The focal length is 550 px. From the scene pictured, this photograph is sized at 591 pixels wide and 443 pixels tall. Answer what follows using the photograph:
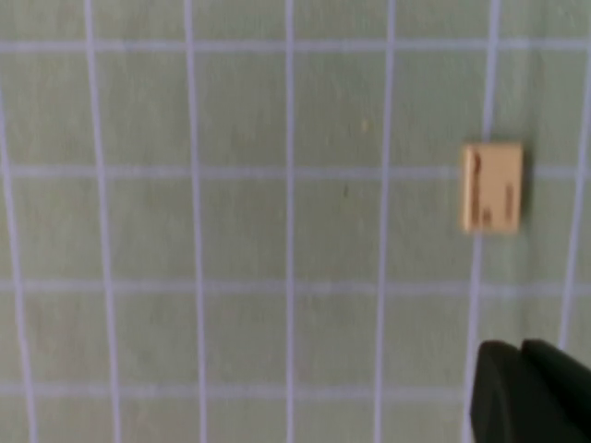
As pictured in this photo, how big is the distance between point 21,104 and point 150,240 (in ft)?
0.301

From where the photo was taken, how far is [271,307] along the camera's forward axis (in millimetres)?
299

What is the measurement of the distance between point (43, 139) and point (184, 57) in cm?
8.3

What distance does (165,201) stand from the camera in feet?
0.944

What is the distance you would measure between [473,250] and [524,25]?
11.0 centimetres

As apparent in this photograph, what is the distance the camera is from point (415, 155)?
277 millimetres

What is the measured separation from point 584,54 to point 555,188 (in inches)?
2.53

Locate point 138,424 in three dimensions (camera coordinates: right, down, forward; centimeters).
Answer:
(-8.5, 11.2, 31.8)

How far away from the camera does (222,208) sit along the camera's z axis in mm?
287

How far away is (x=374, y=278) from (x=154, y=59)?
0.512 feet

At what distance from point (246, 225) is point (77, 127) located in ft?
0.320

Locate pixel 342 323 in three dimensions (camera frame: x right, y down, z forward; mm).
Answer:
(29, 52, 300)

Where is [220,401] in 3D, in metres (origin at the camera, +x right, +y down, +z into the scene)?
(-0.038, 0.098, 0.314)

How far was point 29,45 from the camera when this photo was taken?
27.2 centimetres

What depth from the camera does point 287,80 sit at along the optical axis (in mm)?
271

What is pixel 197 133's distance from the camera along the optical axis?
0.279 m

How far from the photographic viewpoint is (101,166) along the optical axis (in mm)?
285

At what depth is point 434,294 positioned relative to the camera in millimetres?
294
